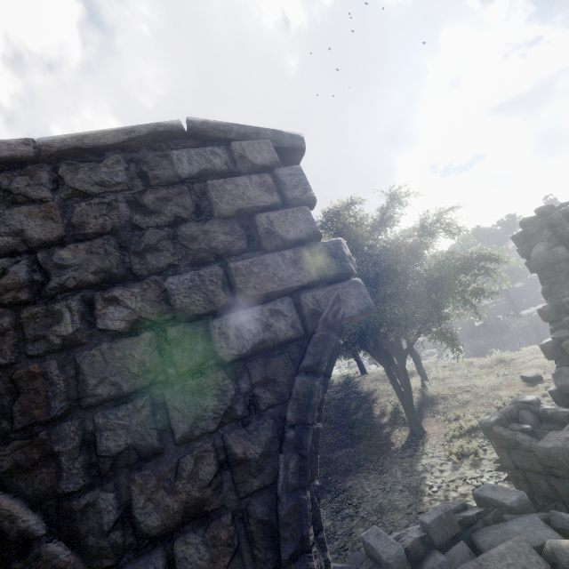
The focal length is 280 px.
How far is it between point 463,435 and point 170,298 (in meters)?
12.2

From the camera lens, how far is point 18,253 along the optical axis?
6.79 feet

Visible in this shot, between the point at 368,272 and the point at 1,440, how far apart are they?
9449mm

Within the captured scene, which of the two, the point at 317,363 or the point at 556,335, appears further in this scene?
the point at 556,335

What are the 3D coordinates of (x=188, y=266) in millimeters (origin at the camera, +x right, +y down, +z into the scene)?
(-775, -146, 2285)

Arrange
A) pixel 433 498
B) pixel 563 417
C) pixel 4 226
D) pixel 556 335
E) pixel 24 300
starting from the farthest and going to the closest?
pixel 433 498 > pixel 556 335 > pixel 563 417 > pixel 4 226 > pixel 24 300

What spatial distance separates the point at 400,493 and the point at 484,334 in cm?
4867

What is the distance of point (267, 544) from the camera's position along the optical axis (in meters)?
1.70

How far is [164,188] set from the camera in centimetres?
253

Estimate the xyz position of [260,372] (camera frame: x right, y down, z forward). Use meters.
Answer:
(-0.17, 0.64, 2.07)

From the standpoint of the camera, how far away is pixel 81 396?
1807mm

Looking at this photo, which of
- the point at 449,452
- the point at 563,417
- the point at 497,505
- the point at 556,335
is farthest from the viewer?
the point at 449,452

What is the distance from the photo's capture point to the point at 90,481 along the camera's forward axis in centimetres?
165

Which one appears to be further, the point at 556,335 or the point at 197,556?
the point at 556,335

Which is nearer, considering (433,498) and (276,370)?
(276,370)

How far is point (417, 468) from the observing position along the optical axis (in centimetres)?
943

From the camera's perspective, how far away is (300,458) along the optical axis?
188cm

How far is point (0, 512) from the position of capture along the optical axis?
58.2 inches

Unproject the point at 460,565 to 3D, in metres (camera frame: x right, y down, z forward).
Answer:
(2.44, 3.90, 3.94)

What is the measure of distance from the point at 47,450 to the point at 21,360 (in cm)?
59

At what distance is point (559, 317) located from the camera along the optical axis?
7.15 m

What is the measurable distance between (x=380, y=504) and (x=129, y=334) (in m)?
9.34

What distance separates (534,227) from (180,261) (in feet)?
33.1
